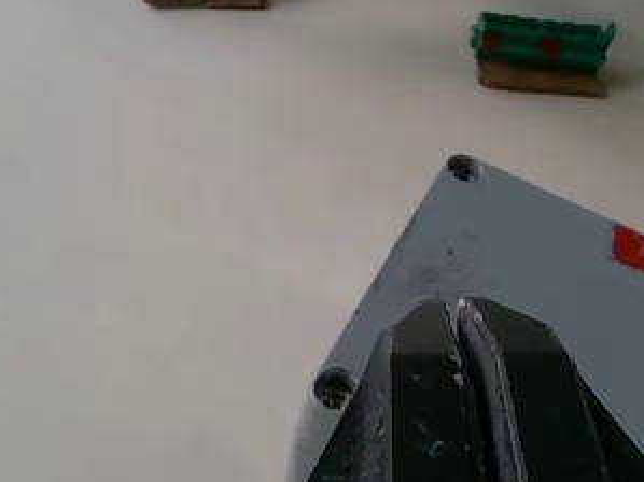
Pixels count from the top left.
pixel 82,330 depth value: 214 millimetres
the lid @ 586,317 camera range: 164 millimetres
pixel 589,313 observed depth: 165 millimetres
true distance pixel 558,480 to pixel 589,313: 109 millimetres
